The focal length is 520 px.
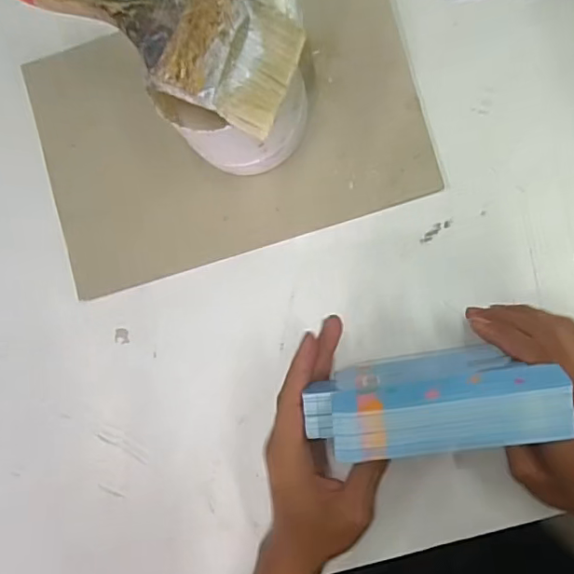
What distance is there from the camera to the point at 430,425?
27.4 centimetres

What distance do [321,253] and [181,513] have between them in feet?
0.789

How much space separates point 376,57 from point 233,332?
0.804 feet

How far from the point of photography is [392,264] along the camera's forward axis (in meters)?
0.404

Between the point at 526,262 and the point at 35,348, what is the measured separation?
0.406 meters

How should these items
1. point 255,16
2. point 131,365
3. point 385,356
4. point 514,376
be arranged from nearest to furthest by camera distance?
point 514,376 → point 255,16 → point 385,356 → point 131,365

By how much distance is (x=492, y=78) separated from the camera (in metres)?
0.415

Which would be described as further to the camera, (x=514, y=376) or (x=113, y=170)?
(x=113, y=170)

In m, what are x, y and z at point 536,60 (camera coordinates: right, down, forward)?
(0.194, -0.173, 0.411)

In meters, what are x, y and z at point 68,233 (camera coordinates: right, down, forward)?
(-0.180, -0.042, 0.459)

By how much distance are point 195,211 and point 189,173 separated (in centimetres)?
3.0

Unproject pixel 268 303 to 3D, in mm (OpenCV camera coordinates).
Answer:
(-13, 15, 421)

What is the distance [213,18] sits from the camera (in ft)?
1.175

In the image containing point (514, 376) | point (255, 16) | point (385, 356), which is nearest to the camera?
point (514, 376)

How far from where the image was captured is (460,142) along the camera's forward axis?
1.345 feet

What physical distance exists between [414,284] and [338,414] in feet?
0.507

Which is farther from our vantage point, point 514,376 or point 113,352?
point 113,352

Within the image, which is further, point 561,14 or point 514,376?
point 561,14

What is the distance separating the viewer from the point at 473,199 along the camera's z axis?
403mm

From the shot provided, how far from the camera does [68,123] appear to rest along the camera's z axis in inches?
18.49

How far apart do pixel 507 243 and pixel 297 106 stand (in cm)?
18.7

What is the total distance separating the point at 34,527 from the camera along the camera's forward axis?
454 mm

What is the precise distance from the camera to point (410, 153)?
41.6 centimetres
